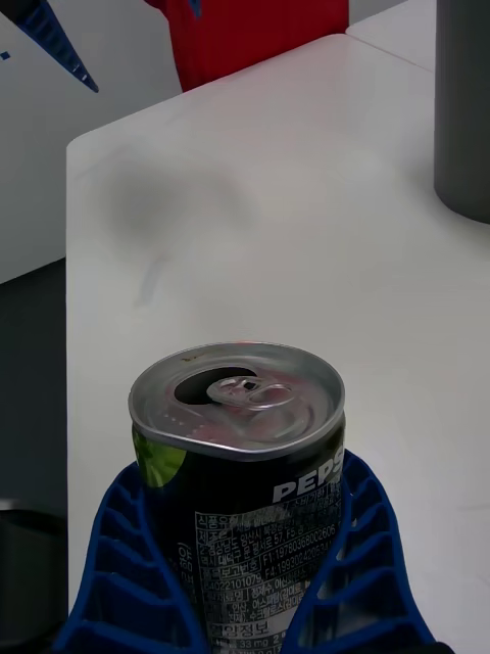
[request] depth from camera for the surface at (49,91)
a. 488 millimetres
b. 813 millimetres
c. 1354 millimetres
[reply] c
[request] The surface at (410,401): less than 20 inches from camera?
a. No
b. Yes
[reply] b
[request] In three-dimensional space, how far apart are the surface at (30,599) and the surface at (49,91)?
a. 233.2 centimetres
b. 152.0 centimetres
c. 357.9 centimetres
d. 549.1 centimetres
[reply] b
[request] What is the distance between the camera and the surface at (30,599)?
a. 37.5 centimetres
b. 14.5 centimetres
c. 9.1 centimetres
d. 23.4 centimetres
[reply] a
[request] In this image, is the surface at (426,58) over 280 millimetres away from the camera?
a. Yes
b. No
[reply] a
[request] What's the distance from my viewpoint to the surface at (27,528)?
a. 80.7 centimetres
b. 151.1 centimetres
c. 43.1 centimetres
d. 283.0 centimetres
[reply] c
